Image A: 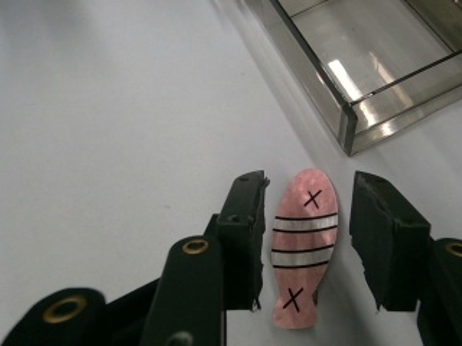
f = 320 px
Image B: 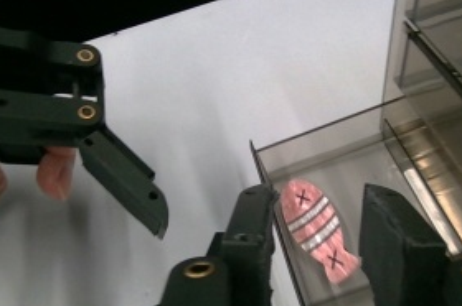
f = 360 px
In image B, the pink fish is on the right.
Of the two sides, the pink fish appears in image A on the right.
